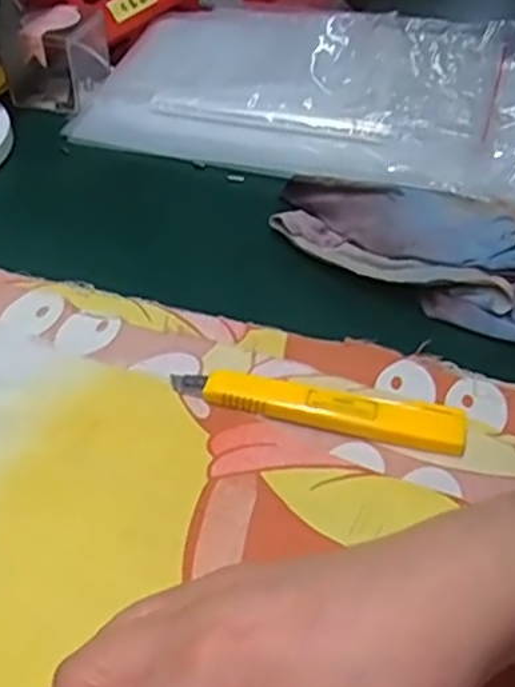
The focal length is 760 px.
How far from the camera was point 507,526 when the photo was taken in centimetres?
22.9

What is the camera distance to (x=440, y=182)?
0.45m

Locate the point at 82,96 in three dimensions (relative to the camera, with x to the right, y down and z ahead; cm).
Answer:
(-12.5, -17.5, 53.8)

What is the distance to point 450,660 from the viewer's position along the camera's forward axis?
0.652 ft

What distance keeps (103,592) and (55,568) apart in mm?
22

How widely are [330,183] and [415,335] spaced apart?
118 mm

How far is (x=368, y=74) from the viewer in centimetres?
51.5

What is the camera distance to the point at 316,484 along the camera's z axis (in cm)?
31.0

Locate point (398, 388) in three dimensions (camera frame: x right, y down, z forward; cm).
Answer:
(6.5, 2.1, 35.2)

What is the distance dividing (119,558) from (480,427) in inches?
6.34

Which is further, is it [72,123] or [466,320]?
[72,123]

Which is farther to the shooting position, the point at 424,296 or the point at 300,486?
the point at 424,296

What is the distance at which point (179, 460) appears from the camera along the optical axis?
317mm

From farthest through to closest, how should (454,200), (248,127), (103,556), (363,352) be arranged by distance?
(248,127), (454,200), (363,352), (103,556)

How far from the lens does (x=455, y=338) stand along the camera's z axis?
1.258 feet

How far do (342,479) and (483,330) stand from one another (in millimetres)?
118

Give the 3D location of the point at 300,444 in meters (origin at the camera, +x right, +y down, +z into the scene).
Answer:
(0.018, 0.043, 0.325)

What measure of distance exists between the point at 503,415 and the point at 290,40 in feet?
1.12

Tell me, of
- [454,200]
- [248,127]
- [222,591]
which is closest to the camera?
[222,591]

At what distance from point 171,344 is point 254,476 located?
88mm

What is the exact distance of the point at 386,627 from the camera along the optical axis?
202mm

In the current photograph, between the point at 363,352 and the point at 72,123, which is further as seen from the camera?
the point at 72,123

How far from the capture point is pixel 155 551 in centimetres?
28.7
